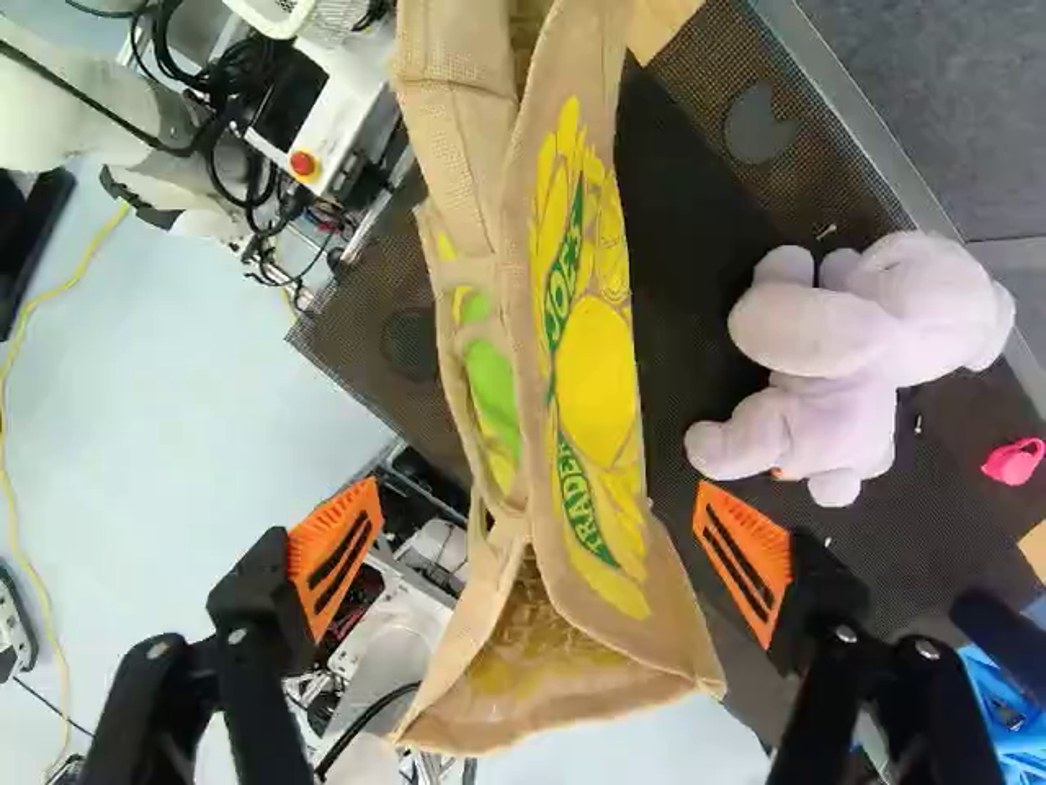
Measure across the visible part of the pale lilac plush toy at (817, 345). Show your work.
Actual size ≈ 18.8 cm
Edge pixels: (754, 283), (895, 422)
Size in pixels = √((895 − 754)² + (422 − 283)²) = 198 px
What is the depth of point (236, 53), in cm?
56.6
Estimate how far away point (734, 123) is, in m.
0.418
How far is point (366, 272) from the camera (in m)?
0.474
